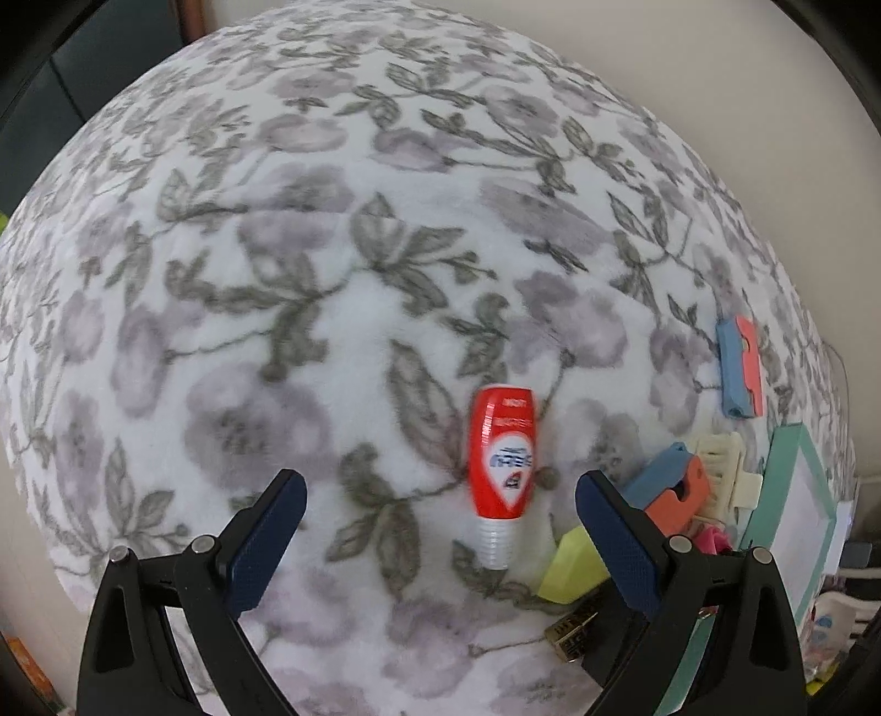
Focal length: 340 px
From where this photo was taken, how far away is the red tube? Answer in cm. 12.2 cm
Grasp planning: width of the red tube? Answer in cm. 2.5 cm
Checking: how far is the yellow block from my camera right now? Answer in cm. 12.6 cm
